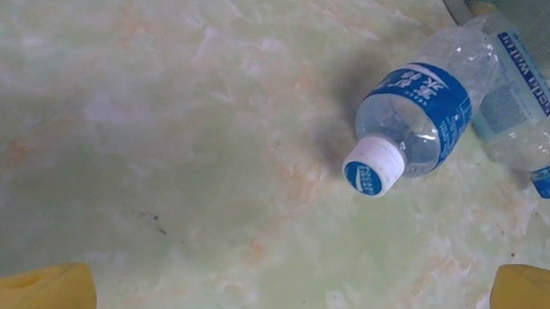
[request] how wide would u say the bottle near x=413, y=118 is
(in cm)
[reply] 6.0 centimeters
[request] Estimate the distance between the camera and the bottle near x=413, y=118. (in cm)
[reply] 23.2 centimeters
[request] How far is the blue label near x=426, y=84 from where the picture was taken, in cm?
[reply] 24.2 centimeters
